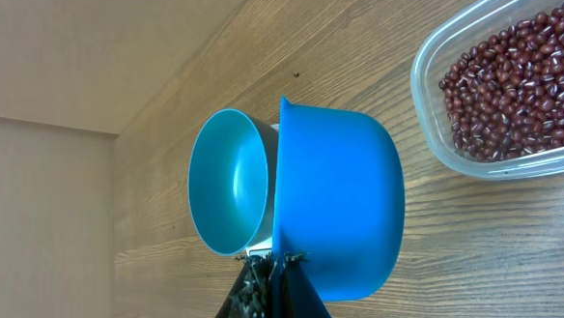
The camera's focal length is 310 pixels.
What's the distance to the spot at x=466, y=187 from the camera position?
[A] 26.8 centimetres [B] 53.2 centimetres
A
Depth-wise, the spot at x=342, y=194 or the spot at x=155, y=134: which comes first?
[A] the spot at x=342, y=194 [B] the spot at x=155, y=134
A
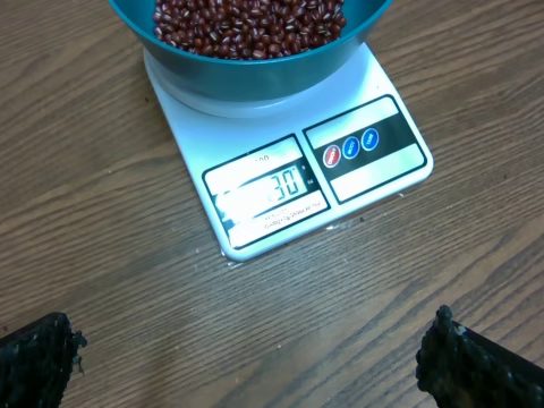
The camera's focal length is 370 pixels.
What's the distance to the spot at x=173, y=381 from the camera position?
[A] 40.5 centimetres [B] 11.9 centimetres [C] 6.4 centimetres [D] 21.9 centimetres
D
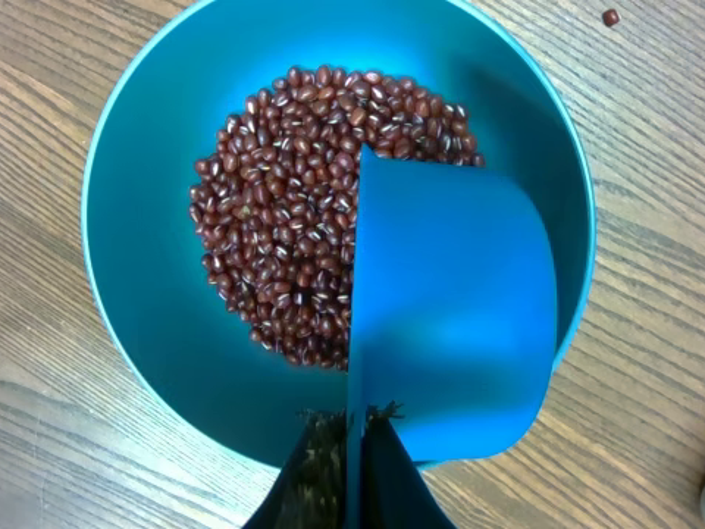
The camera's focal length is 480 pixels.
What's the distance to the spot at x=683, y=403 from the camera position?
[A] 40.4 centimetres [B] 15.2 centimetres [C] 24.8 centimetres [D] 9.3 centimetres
C
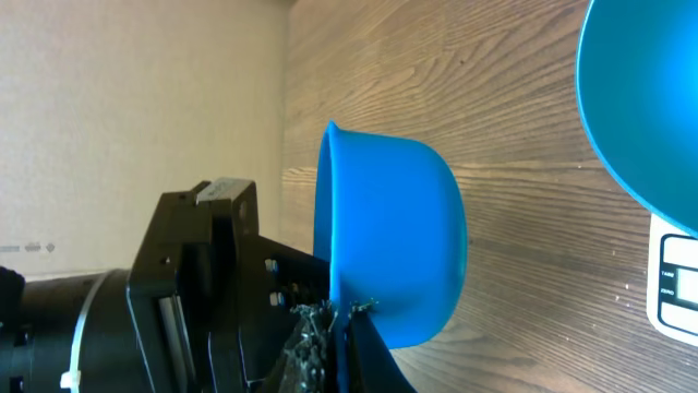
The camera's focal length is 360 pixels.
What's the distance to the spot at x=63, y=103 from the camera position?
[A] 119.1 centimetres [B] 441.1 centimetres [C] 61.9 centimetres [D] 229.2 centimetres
C
